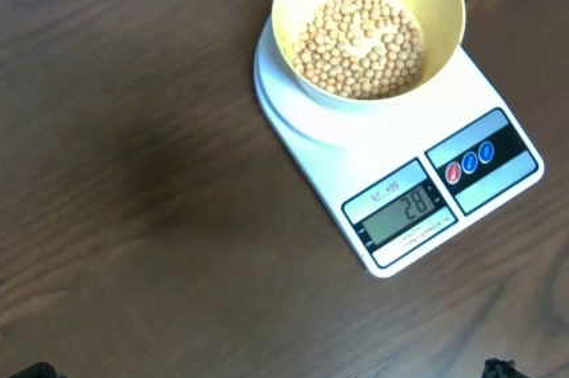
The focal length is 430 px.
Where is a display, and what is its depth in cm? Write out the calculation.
Position in the image: (412, 205)
Edges: (369, 233), (427, 196)
Size in pixels = sqrt((427 - 369)^2 + (233 - 196)^2) = 69 px
Physical size: about 5.0 cm
Depth = focal length * physical size / size in pixels = 430 * 5.0 / 69 = 31.2 cm
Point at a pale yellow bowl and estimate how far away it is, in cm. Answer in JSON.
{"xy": [439, 33], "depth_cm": 28.7}
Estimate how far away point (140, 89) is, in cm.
35.6
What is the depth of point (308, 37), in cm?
30.3
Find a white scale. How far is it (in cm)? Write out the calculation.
Position in the image: (415, 167)
Edges: (301, 169), (469, 58)
Size in pixels = sqrt((469 - 301)^2 + (169 - 58)^2) = 201 px
Physical size: about 15.2 cm
Depth = focal length * physical size / size in pixels = 430 * 15.2 / 201 = 32.5 cm
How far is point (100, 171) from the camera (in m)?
0.345
